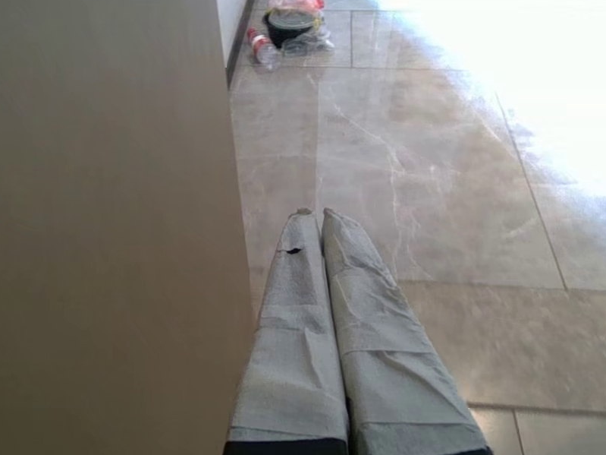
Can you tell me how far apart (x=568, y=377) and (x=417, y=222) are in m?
0.416

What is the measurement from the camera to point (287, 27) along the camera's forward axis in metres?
1.585

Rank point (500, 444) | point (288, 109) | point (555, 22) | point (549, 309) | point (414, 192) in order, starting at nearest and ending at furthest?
point (500, 444) → point (549, 309) → point (414, 192) → point (288, 109) → point (555, 22)

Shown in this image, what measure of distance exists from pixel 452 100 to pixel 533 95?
23.2cm

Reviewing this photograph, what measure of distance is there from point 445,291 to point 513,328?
136mm

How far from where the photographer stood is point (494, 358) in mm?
871

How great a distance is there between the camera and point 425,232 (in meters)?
1.080

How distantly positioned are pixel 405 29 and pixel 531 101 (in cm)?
53.5

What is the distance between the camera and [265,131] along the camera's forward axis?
1335mm

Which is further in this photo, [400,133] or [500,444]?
[400,133]

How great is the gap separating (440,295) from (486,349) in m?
0.131

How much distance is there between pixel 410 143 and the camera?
4.273 feet

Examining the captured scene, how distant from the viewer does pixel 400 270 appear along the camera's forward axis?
3.317 ft

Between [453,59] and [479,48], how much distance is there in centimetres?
12.1

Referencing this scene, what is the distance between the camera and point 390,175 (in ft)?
3.969

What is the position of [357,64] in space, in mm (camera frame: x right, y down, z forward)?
(165, -501, 1579)

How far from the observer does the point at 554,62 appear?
1.587 meters

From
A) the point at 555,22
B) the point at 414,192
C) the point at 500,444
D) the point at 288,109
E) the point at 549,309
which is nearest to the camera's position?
the point at 500,444

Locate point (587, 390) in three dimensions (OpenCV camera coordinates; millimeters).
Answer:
(467, 270, 831)

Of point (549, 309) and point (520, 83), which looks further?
point (520, 83)

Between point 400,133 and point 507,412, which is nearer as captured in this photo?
point 507,412

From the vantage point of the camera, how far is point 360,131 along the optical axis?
1.335m

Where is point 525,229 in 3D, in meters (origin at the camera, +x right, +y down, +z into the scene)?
(0.472, 0.005, 1.090)
